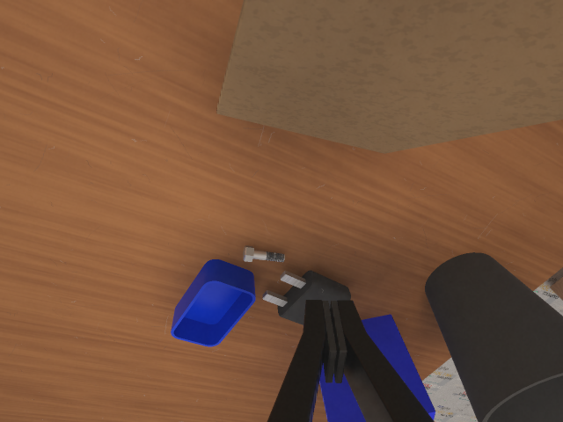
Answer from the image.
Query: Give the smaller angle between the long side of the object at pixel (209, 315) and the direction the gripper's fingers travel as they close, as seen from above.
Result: 58 deg
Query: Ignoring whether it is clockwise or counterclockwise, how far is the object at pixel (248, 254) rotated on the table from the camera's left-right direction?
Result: 15 deg
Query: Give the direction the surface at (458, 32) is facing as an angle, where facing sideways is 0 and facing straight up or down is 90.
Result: 32 deg
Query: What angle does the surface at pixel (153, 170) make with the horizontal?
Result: 0 deg
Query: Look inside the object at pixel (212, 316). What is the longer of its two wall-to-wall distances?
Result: 60 mm
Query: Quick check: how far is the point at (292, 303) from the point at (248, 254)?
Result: 53 mm
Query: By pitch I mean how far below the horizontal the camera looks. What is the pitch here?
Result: 54 deg
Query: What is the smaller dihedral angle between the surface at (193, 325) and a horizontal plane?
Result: 89 deg
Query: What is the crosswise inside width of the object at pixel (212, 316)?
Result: 33 mm
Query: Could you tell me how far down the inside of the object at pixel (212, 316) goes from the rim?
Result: 18 mm
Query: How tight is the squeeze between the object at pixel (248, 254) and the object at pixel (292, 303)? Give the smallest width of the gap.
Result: 8 mm
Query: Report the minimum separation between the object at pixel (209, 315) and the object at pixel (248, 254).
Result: 11 mm
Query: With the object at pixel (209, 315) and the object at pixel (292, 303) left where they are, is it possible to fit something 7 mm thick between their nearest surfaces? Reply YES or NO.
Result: YES
